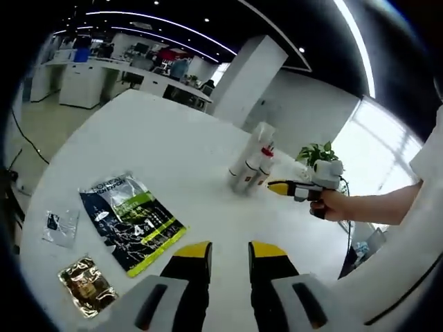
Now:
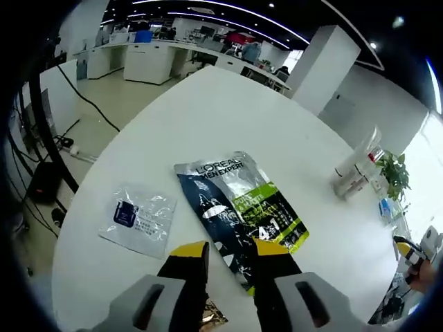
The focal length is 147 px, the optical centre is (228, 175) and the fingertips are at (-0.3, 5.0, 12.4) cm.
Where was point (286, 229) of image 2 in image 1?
[160, 226]
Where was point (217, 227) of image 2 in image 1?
[104, 227]
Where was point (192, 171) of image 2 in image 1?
[90, 190]
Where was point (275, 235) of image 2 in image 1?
[150, 231]
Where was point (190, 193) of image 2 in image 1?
[88, 205]
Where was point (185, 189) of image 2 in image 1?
[85, 203]
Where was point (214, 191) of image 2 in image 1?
[102, 202]
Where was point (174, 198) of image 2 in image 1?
[78, 210]
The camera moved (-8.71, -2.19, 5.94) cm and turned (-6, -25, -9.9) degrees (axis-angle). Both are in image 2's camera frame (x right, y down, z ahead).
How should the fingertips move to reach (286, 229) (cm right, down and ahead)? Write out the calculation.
Match in image 1: (160, 226)
Lens distortion: too large to triangulate
Depth by eye ~ 15.8 cm
Right of the camera ~ 7.0 cm
Down from the camera ~ 6.5 cm
Offset = (right, down, depth) - fingertips = (7.0, 6.5, 15.8) - (-0.3, 5.0, 12.4) = (7.3, 1.5, 3.4) cm
Would closing now pinch that exact spot? no
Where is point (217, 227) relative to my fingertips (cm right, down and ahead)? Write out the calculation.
Match in image 1: (104, 227)
Lens distortion: too large to triangulate
Depth by eye ~ 13.0 cm
Right of the camera ~ -1.0 cm
Down from the camera ~ 4.9 cm
Offset = (right, down, depth) - fingertips = (-1.0, 4.9, 13.0) - (-0.3, 5.0, 12.4) = (-0.7, -0.1, 0.6) cm
Would closing now pinch that exact spot? maybe
